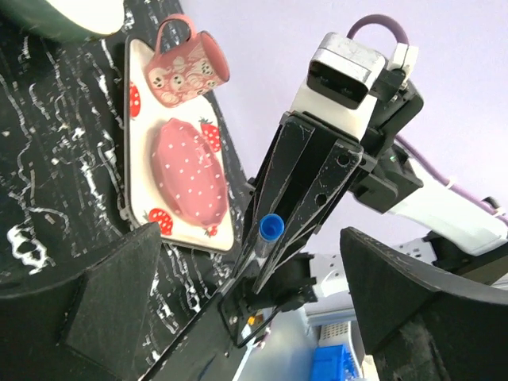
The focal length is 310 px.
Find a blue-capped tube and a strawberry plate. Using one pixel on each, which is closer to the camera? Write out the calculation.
Blue-capped tube: at (271, 224), depth ~ 17.5 cm
Strawberry plate: at (175, 178), depth ~ 49.3 cm
Comparison: 17.5 < 49.3
Closer to the camera: blue-capped tube
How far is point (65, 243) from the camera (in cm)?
31.1
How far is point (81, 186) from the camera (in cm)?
34.7
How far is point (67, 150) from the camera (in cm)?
34.5
